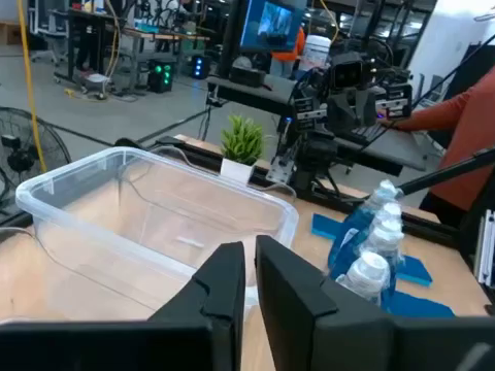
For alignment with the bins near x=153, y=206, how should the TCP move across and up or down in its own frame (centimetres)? Move the gripper 10.2 cm to the left and 13.5 cm down.
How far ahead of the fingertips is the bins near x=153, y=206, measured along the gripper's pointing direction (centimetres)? 35.3 cm.
